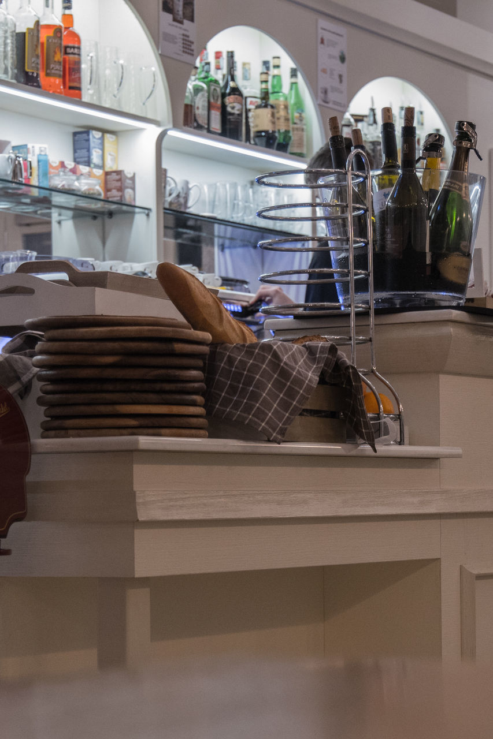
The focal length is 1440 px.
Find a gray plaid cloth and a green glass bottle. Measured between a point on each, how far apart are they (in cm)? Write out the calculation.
Gray plaid cloth: pixel (278, 384), depth ~ 217.1 cm
Green glass bottle: pixel (455, 219), depth ~ 265.9 cm
Difference in the image plane ~ 45.1 cm
Depth difference = 265.9 - 217.1 = 48.8 cm
Straight-line distance = sqrt(difference in the image plane**2 + depth difference**2) = sqrt(45.1**2 + 48.8**2) = 66.4 cm
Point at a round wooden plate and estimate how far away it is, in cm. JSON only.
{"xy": [117, 360], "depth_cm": 203.8}
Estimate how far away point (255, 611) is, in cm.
244.1
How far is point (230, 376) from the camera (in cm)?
217.1
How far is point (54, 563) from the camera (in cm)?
204.8
